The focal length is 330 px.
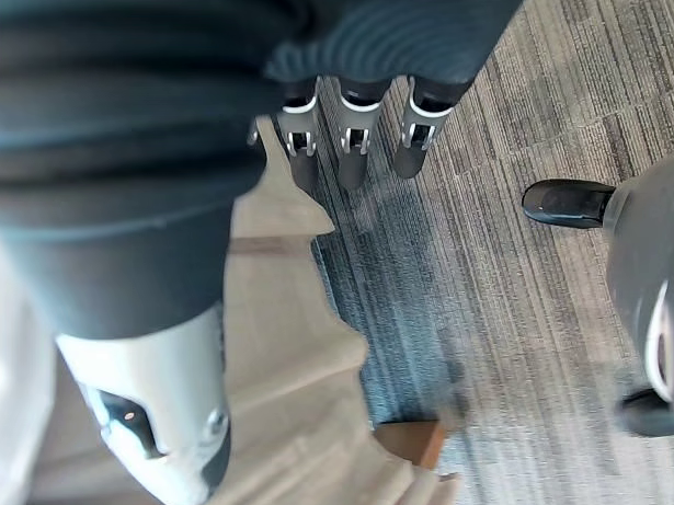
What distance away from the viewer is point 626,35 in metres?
0.493

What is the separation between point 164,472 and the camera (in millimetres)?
72

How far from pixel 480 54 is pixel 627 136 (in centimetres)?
59.6

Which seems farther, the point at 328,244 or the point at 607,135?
the point at 328,244

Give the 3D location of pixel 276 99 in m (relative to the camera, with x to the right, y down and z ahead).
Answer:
(-0.011, -0.028, 0.061)

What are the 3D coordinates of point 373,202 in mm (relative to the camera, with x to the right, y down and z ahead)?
(76, -105, 702)

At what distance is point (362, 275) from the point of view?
28.72 inches

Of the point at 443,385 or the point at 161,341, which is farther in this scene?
the point at 443,385

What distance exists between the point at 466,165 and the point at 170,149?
632 mm

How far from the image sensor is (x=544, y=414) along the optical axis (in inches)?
23.58

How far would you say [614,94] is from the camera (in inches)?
19.89

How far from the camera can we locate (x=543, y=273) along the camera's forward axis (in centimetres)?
57.3

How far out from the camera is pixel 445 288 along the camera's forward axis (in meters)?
0.652

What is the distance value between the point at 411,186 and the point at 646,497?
2.234 ft

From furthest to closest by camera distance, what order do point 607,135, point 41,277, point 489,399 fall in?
point 489,399, point 607,135, point 41,277

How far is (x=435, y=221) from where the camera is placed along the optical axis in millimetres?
642

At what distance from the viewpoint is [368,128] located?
0.498ft

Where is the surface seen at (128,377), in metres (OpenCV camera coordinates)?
(-0.040, 0.024, 0.063)

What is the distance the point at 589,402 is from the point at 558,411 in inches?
2.02

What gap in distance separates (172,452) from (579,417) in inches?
28.76

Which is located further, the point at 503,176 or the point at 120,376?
the point at 503,176

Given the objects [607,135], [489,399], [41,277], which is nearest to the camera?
[41,277]

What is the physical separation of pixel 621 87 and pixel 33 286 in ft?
2.289
